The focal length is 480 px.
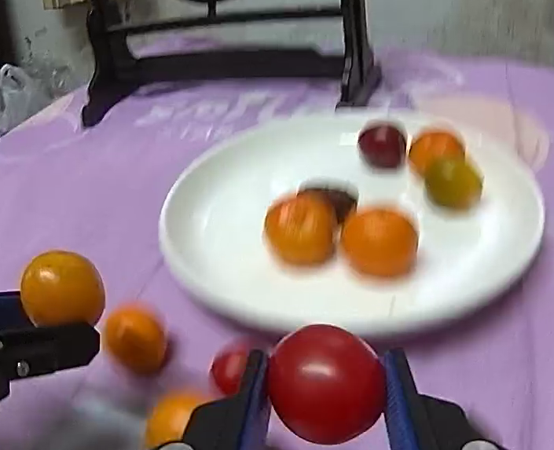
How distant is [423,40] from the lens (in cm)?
103.5

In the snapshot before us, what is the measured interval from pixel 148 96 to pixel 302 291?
453 millimetres

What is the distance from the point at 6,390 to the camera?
135mm

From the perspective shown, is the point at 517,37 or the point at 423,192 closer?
the point at 423,192

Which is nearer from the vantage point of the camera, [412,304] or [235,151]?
[412,304]

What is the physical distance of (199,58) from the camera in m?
0.569

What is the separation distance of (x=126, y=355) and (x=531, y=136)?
368 millimetres

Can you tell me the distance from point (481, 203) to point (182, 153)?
0.276 metres

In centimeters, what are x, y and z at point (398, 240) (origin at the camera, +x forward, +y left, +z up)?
(26.4, -6.8, -0.9)

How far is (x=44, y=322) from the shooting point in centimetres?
17.6

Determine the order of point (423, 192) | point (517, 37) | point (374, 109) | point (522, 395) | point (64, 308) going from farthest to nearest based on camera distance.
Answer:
1. point (517, 37)
2. point (374, 109)
3. point (423, 192)
4. point (522, 395)
5. point (64, 308)

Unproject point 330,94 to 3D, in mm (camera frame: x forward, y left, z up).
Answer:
(530, -58, 147)

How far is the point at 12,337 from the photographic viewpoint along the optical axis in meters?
0.149

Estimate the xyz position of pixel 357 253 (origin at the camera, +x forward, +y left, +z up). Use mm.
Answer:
(272, -46, -16)

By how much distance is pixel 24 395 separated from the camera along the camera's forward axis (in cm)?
25.0

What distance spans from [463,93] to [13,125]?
1124 mm

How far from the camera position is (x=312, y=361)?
4.22 inches

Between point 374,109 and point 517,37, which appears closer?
point 374,109

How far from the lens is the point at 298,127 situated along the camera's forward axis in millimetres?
415

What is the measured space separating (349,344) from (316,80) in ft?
1.633

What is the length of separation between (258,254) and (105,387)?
5.13 inches

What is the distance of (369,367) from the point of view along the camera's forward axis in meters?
0.107

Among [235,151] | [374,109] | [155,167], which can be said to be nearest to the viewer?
[235,151]
